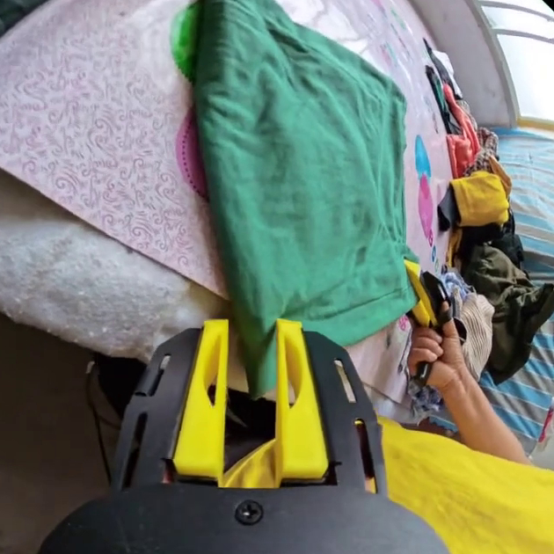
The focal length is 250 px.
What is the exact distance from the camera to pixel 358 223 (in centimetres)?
22.0

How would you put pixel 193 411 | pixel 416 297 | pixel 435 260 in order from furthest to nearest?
pixel 435 260
pixel 416 297
pixel 193 411

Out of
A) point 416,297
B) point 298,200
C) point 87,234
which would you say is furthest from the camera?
point 416,297

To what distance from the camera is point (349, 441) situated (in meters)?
0.06

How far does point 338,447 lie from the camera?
0.06 meters

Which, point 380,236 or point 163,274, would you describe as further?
point 380,236

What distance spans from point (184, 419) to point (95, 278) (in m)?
0.08

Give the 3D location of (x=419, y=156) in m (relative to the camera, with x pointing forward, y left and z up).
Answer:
(0.436, -0.286, 0.250)

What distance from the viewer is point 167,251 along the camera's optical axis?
0.12 m

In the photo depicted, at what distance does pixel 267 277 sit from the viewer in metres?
0.15

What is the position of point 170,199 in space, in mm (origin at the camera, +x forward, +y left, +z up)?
(118, 53, 42)

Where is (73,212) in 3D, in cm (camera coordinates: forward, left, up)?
(8.3, 8.5, 3.3)

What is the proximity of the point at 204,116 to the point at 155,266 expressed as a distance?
8.8 cm

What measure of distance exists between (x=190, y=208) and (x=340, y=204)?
0.12 metres

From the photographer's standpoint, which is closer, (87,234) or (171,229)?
(87,234)

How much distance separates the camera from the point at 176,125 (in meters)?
0.12

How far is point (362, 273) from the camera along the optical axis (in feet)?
0.78

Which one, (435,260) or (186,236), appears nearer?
(186,236)

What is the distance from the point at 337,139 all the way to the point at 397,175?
0.15 m

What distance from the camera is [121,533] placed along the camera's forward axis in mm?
26

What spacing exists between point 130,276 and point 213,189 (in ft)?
0.21

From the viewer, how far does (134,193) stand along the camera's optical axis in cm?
10.5

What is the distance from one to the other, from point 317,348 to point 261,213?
0.09 meters
